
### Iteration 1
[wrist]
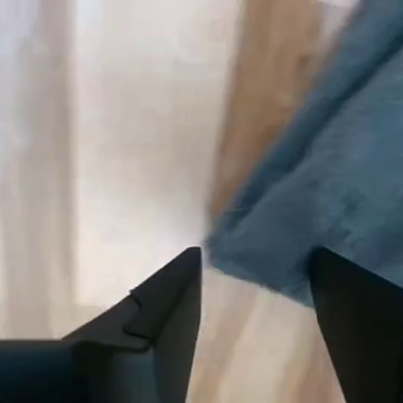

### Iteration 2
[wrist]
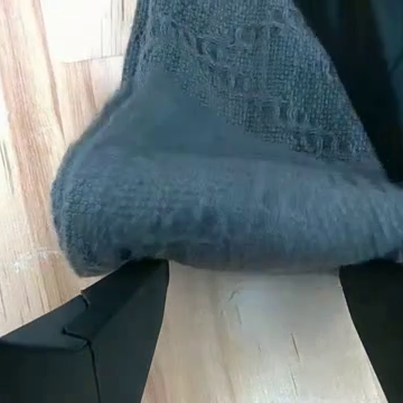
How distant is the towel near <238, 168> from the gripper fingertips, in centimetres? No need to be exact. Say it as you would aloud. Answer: Three centimetres
